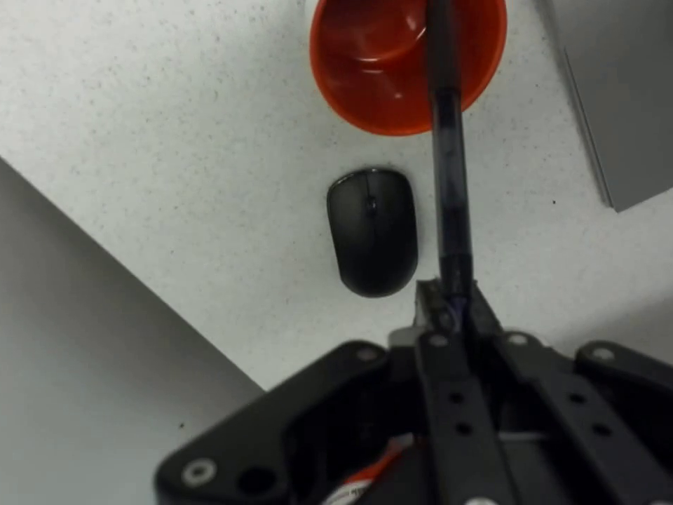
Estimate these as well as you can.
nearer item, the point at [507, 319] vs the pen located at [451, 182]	the pen located at [451, 182]
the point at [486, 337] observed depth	133 mm
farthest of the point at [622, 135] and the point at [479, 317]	the point at [622, 135]
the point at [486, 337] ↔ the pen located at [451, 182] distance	51 mm
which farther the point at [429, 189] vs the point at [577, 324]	the point at [577, 324]
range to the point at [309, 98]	325 mm
